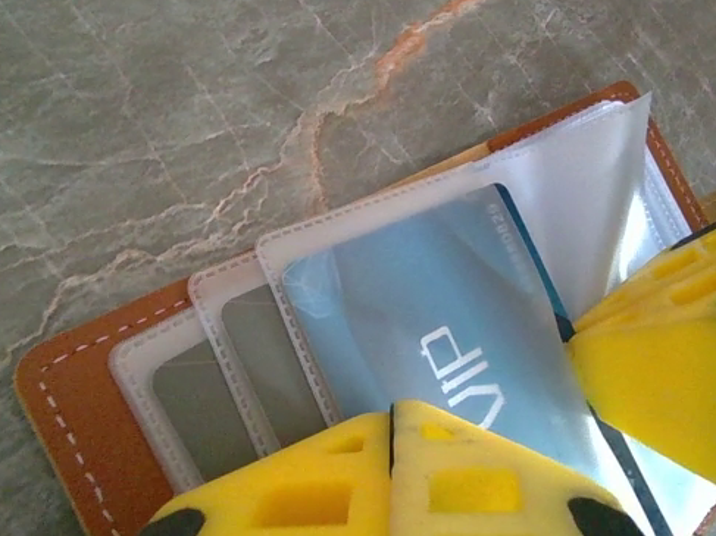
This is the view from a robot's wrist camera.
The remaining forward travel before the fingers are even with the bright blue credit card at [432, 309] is 2.1 centimeters.
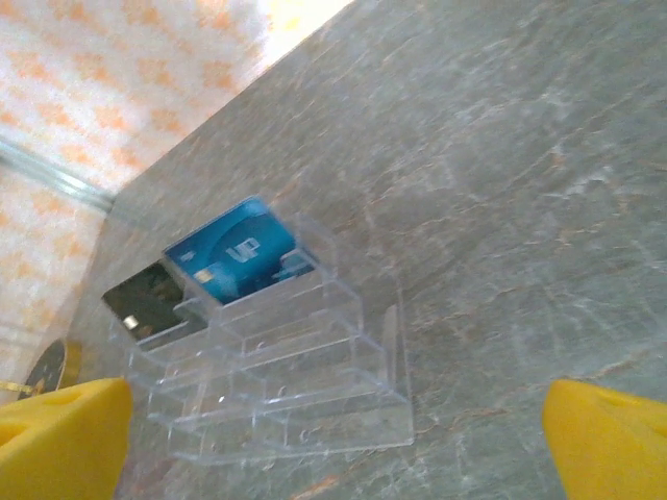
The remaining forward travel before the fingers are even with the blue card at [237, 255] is 14.2 centimeters.
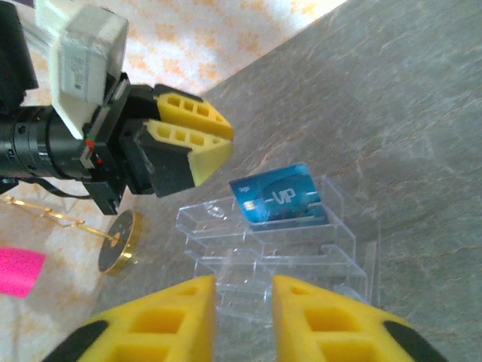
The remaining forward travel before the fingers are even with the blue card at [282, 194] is 14.9 centimeters.
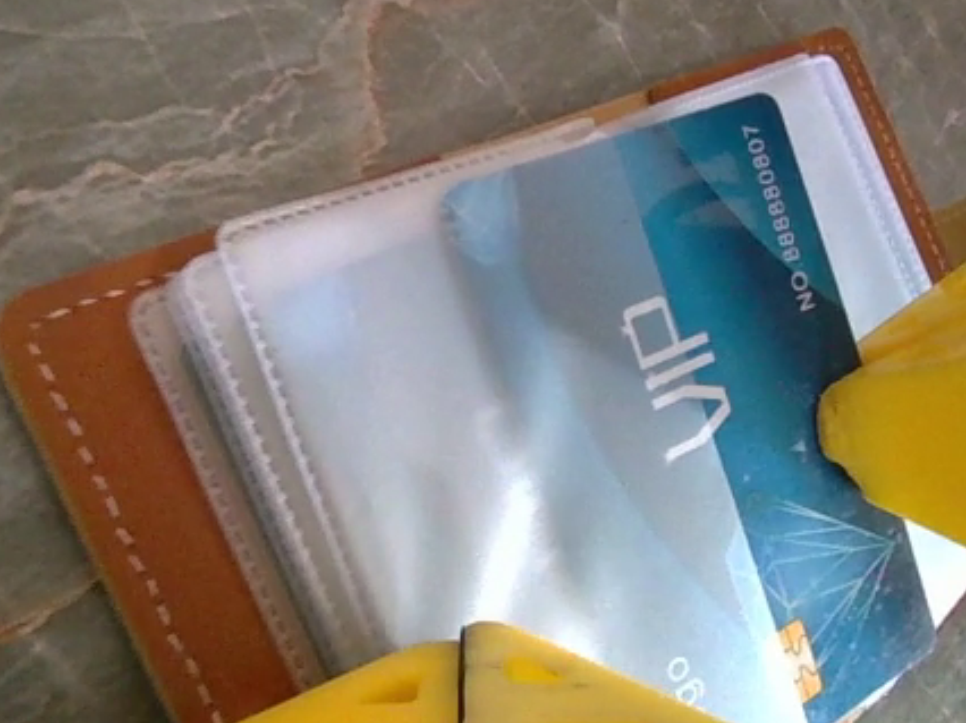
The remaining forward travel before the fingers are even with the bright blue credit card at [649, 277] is 3.8 centimeters.
